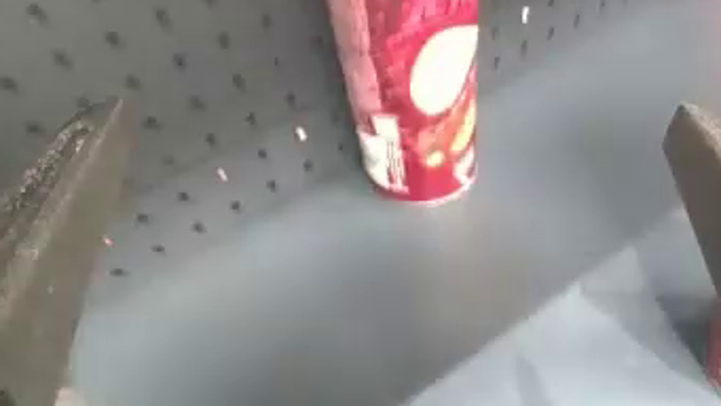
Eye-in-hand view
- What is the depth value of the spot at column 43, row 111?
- The distance between the lens and the spot at column 43, row 111 is 31.6 cm.
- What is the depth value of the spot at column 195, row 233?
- The distance between the lens and the spot at column 195, row 233 is 40.5 cm.
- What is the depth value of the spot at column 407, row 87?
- The distance between the lens and the spot at column 407, row 87 is 35.8 cm.
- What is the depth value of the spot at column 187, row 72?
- The distance between the lens and the spot at column 187, row 72 is 34.9 cm.
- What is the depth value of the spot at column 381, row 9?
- The distance between the lens and the spot at column 381, row 9 is 32.6 cm.
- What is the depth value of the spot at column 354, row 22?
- The distance between the lens and the spot at column 354, row 22 is 33.9 cm.
